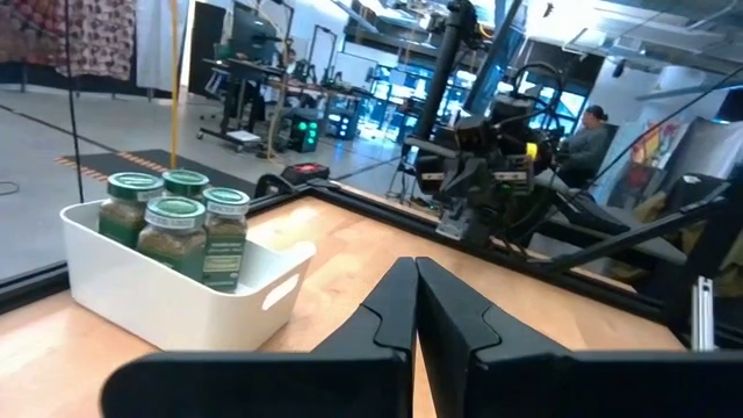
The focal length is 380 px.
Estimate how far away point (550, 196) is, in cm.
100.4
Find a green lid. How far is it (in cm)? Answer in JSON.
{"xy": [132, 186], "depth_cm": 32.6}
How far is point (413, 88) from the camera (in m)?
4.994
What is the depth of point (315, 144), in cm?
482.3
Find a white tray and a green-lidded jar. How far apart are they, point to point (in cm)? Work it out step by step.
White tray: pixel (184, 317), depth ≈ 28.4 cm
Green-lidded jar: pixel (171, 243), depth ≈ 30.5 cm
Offset in the image plane ≈ 5.9 cm
Depth offset = 30.5 - 28.4 = 2.1 cm
Total distance = √(offset in the image plane² + depth offset²) = √(5.9² + 2.1²) = 6.3 cm
